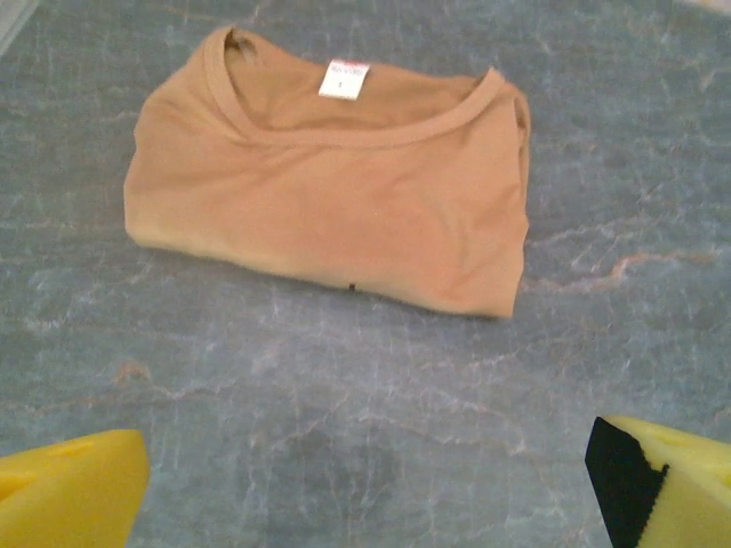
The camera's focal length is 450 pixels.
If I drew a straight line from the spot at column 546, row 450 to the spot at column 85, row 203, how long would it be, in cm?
about 31.7 cm
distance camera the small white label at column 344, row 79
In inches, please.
about 10.7 in
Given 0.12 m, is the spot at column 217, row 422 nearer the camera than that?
nope
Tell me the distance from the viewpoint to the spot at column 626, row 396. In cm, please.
about 27.5 cm
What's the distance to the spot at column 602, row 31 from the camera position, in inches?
about 14.7 in
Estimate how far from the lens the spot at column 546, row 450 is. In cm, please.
about 25.9 cm
